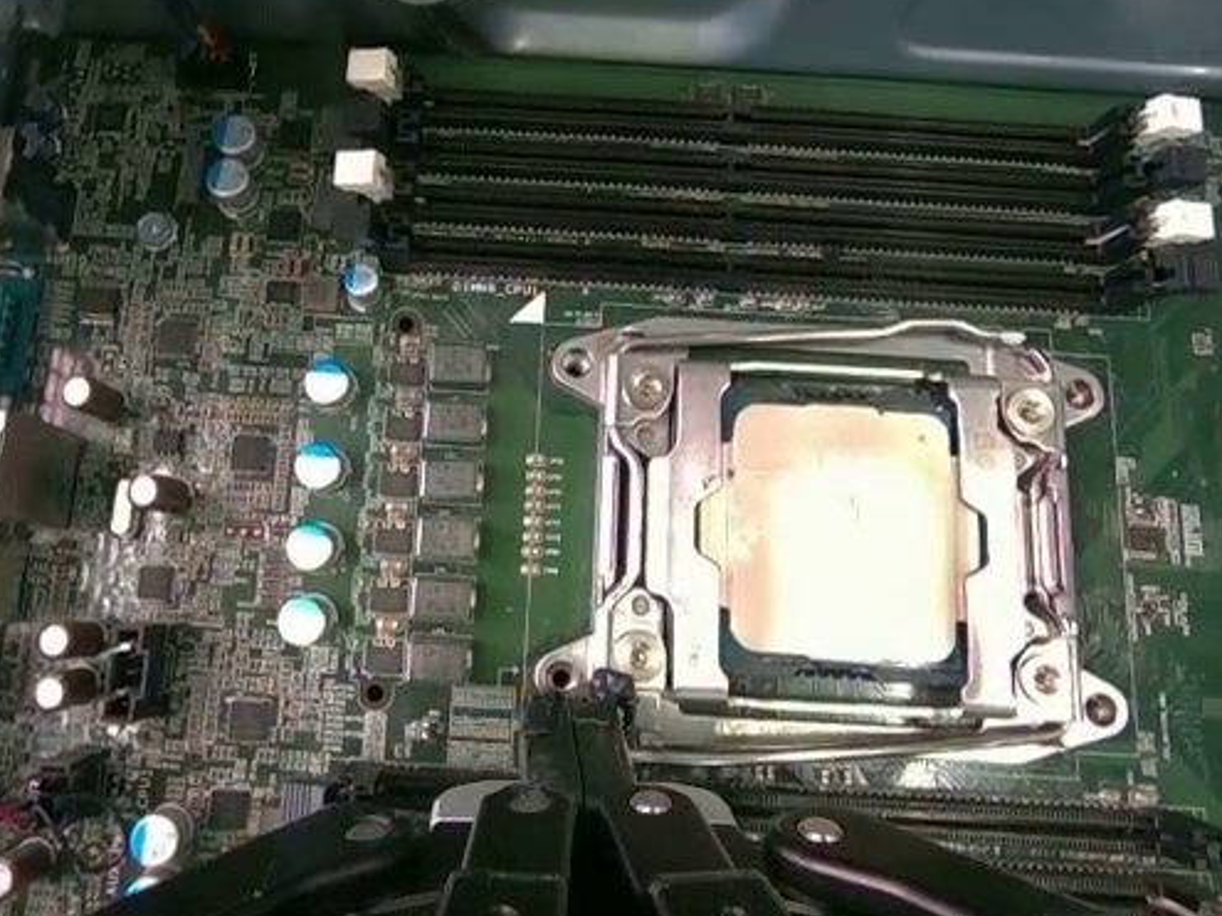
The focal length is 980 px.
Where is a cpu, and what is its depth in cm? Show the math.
Pixel: (835, 527)
Edge pixels: (696, 524), (960, 541)
Size in the image = sqrt((960 - 696)**2 + (541 - 524)**2) = 265 px
Actual size ~ 4.6 cm
Depth = focal length * actual size / size in the image = 980 * 4.6 / 265 = 17.0 cm
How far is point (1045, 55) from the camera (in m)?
0.19
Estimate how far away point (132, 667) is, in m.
0.17
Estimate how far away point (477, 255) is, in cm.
18.6
